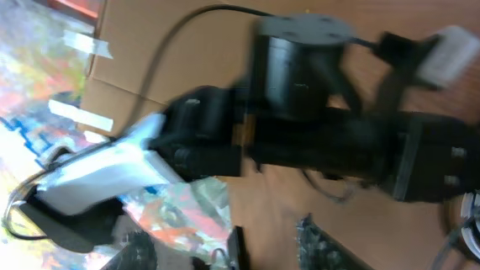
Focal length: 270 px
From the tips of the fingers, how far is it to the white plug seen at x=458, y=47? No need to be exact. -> 22 centimeters.
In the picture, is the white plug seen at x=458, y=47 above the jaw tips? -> Yes.
